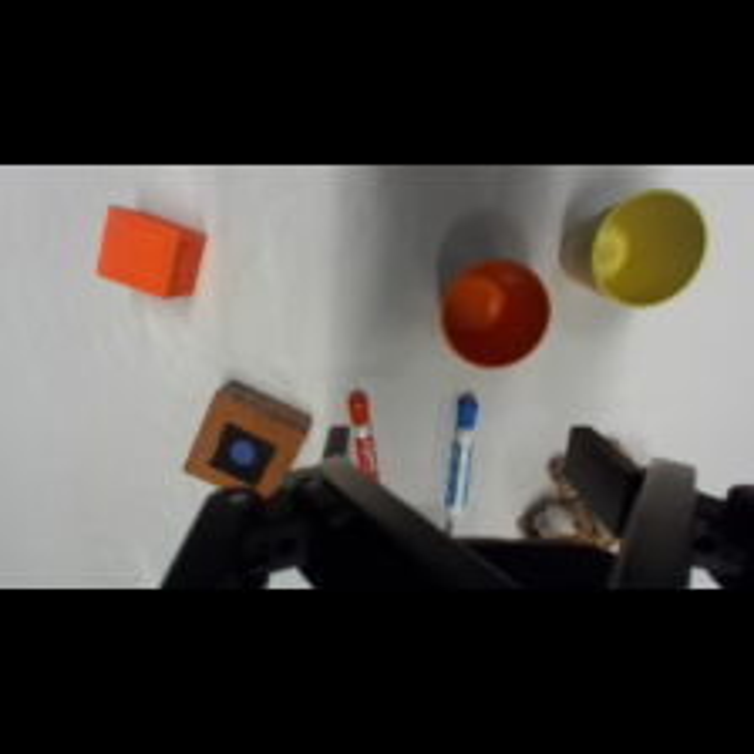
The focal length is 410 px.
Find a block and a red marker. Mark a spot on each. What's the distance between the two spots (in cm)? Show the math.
Block: at (143, 254), depth ≈ 31.5 cm
Red marker: at (358, 405), depth ≈ 38.7 cm
Difference across the image ≈ 20.4 cm
Depth difference = 38.7 − 31.5 = 7.2 cm
Total distance = √(difference across the image² + depth difference²) = √(20.4² + 7.2²) = 21.6 cm
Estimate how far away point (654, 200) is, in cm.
29.3
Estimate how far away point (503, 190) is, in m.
0.348
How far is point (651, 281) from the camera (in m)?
0.323
